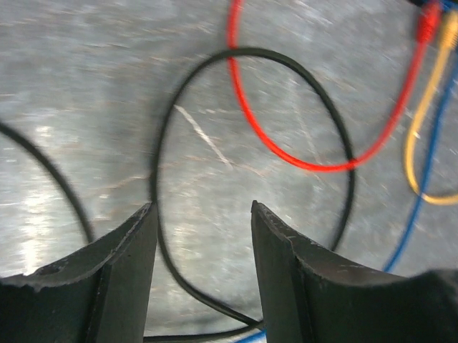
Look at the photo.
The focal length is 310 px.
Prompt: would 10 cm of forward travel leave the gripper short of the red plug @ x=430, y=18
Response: yes

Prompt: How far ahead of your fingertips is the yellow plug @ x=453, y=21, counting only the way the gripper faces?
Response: 21.9 cm

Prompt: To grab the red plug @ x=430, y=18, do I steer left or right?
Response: right

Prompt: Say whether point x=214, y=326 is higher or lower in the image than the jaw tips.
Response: lower

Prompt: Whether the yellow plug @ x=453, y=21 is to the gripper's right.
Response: yes

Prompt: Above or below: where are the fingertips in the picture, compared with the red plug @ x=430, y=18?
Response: below

